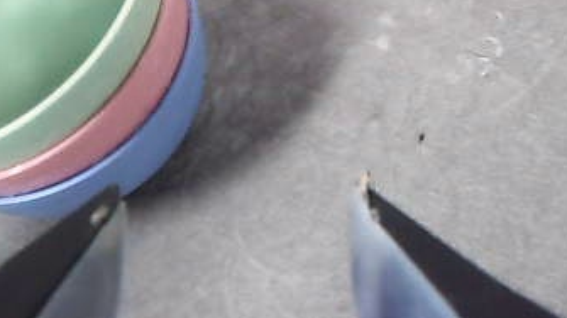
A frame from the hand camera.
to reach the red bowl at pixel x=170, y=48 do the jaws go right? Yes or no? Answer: no
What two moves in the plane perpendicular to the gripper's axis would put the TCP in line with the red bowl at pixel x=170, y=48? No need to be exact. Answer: 3 cm left / 3 cm down.
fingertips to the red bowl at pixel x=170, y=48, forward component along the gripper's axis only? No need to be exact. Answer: 17 cm forward.
